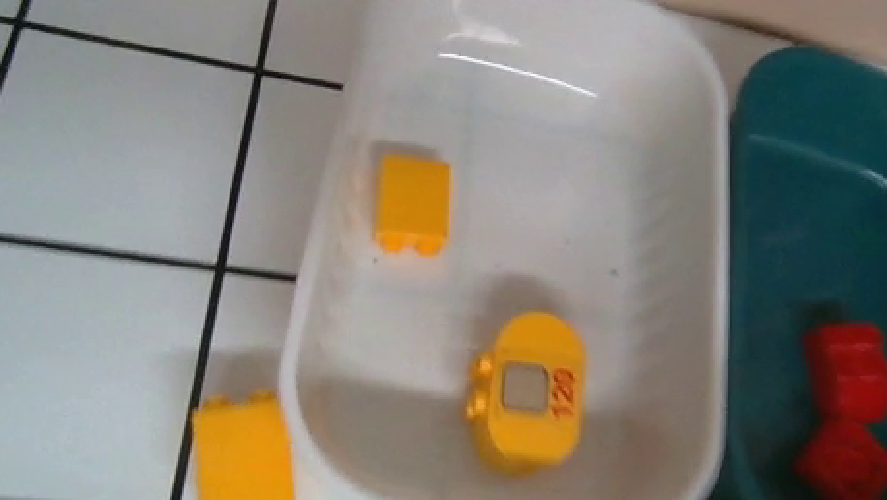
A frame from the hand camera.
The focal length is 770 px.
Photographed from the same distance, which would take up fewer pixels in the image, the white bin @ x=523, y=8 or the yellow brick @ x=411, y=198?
the yellow brick

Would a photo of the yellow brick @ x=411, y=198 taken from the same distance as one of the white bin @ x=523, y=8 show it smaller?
yes

